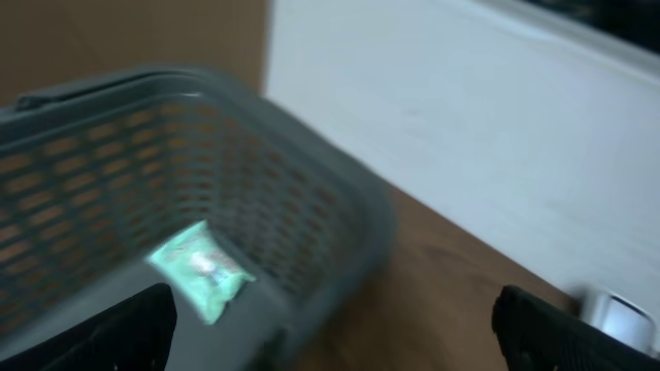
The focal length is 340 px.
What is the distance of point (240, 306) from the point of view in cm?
46.4

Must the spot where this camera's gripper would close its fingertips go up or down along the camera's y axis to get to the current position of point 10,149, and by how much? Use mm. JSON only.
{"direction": "up", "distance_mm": 64}

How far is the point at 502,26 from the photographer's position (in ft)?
1.49

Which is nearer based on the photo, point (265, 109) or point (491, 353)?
point (265, 109)

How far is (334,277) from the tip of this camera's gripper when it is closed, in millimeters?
133

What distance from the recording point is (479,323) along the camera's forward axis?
1.733 feet

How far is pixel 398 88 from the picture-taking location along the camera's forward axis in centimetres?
58.4

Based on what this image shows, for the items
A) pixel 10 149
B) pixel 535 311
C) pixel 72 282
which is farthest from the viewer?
pixel 72 282

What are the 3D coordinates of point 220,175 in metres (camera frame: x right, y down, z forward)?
(-0.148, -0.014, 0.439)

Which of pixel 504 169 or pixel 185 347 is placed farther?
pixel 504 169

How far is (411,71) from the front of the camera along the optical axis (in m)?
0.56

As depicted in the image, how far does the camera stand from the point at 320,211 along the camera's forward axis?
0.34 meters

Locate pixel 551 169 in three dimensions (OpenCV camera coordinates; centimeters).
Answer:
(33.3, -2.6, 50.7)

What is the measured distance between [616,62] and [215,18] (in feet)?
1.98

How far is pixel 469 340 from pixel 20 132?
0.59m

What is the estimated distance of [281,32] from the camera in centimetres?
66.5

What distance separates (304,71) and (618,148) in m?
0.53

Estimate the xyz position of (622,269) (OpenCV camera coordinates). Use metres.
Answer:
(0.456, 0.131, 0.521)

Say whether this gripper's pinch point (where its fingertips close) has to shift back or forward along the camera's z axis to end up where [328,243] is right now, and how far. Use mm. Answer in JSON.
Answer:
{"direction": "forward", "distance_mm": 255}

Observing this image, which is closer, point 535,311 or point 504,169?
point 535,311

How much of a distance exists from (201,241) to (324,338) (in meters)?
0.23

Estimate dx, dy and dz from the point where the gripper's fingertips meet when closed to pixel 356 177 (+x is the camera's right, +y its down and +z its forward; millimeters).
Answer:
(22, -41, 202)

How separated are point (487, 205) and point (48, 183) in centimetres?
61.7

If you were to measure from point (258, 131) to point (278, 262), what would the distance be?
7.75 inches

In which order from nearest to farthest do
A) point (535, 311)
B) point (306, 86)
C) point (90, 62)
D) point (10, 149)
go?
point (535, 311) < point (10, 149) < point (90, 62) < point (306, 86)

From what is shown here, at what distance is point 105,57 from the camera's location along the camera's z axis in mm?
490

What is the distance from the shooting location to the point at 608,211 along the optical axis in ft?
1.61
